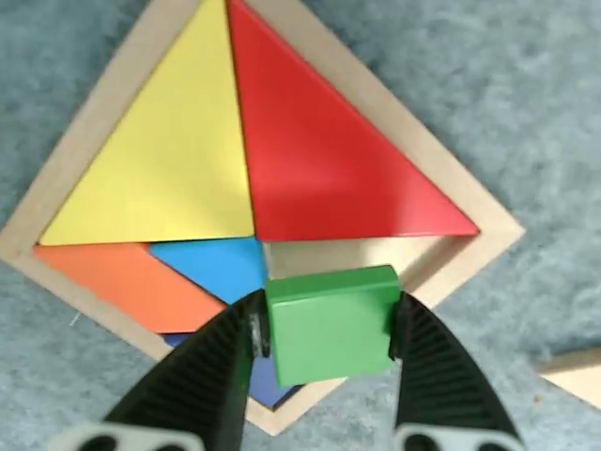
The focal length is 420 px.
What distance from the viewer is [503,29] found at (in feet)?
0.383

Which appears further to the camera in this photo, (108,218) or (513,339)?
(513,339)

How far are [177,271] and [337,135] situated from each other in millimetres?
68

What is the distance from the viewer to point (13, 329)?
158mm

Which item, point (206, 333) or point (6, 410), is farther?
point (6, 410)

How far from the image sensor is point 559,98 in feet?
0.404

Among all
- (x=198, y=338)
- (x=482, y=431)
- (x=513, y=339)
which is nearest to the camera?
(x=482, y=431)

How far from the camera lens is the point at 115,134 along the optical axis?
0.121m

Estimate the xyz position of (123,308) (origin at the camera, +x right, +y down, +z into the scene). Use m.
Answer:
(-0.064, 0.028, 0.144)

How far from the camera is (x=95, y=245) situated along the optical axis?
5.30 inches

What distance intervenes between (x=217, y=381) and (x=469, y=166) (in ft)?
0.313

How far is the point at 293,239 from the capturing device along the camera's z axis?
132mm

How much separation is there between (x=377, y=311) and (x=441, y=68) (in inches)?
2.79

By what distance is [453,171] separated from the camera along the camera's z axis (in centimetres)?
12.5

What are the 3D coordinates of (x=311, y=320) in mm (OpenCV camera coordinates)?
(0, 24, 109)

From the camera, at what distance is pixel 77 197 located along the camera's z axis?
128 mm

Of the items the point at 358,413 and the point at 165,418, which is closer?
the point at 165,418

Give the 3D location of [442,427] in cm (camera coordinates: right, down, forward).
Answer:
(2.4, 3.7, 7.8)

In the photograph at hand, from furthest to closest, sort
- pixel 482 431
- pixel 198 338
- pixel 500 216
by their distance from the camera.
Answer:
pixel 500 216
pixel 198 338
pixel 482 431

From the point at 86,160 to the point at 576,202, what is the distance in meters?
0.150

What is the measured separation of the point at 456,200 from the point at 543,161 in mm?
30

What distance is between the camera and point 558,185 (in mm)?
133
